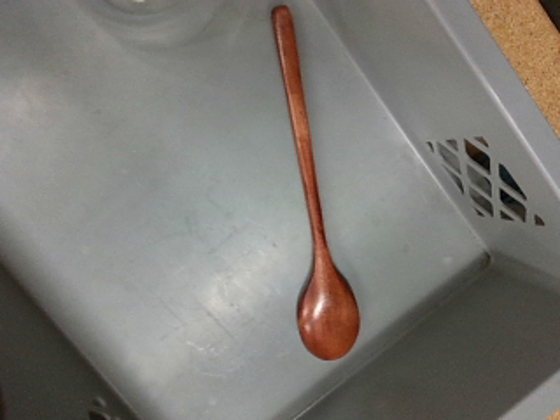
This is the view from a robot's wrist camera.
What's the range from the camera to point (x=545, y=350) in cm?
approximately 27.9 cm
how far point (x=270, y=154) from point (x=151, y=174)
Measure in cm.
approximately 7.7 cm
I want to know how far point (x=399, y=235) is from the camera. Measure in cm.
approximately 36.2 cm
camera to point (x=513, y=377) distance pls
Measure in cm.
approximately 27.8 cm
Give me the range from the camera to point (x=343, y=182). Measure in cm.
approximately 35.4 cm
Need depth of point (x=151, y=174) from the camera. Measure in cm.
approximately 34.0 cm
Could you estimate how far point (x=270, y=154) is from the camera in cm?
approximately 34.7 cm
